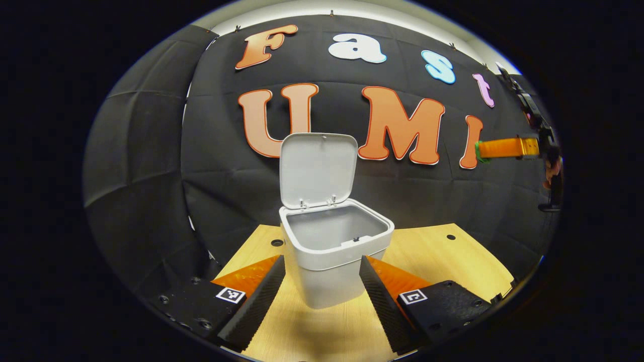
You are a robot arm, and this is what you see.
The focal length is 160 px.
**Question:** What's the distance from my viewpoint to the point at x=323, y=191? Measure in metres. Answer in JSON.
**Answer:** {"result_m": 0.44}

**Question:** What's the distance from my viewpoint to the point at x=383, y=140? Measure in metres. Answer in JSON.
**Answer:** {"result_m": 0.55}

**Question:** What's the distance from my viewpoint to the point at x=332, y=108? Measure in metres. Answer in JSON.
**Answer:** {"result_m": 0.51}

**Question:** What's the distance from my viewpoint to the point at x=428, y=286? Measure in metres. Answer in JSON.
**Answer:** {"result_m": 0.07}

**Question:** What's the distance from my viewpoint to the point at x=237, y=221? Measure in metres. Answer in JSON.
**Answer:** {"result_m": 0.75}

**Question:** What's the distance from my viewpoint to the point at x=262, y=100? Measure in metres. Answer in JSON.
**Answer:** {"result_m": 0.51}

